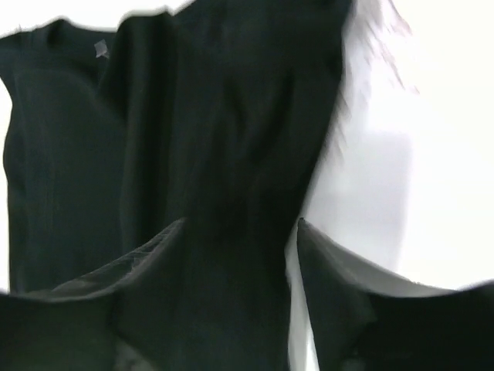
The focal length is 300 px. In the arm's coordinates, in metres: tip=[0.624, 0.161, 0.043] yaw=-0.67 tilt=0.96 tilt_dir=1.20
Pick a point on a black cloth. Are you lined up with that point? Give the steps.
Black cloth: at (194, 154)
Spot straight below the gripper: (250, 226)
Error right in the picture ≈ -0.032 m
Error up in the picture ≈ 0.039 m
Picture right, in the arm's axes = (cos(yaw), sin(yaw)) = (cos(-0.67), sin(-0.67)) = (0.784, -0.621)
Picture up, in the arm's axes = (-sin(yaw), cos(yaw)) = (0.621, 0.784)
Move = error right × picture right + error up × picture up = -0.032 × (0.784, -0.621) + 0.039 × (0.621, 0.784) = (-0.001, 0.050) m
Goal = tip + move = (0.624, 0.161) + (-0.001, 0.050) = (0.623, 0.211) m
Length of the move = √((-0.001)² + 0.050²) = 0.050 m
Lined up (within 0.02 m)? 0.050 ≥ 0.02, so no
